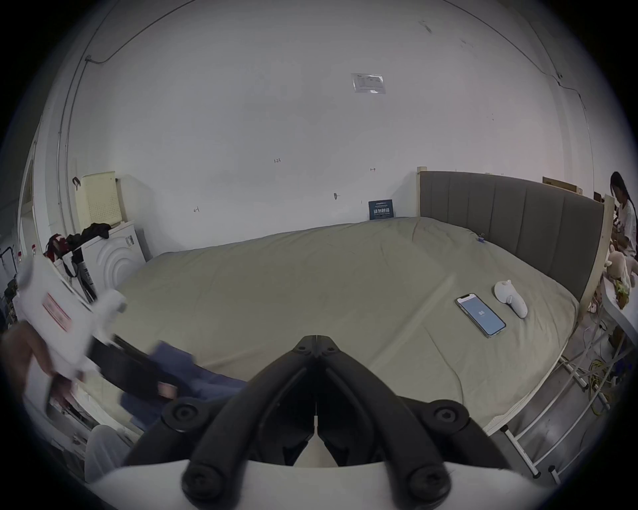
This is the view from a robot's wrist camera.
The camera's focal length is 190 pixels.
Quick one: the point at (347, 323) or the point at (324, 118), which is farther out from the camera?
point at (324, 118)
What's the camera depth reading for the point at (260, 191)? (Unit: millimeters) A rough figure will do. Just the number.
1137
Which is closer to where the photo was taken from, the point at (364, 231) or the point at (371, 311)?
point at (371, 311)
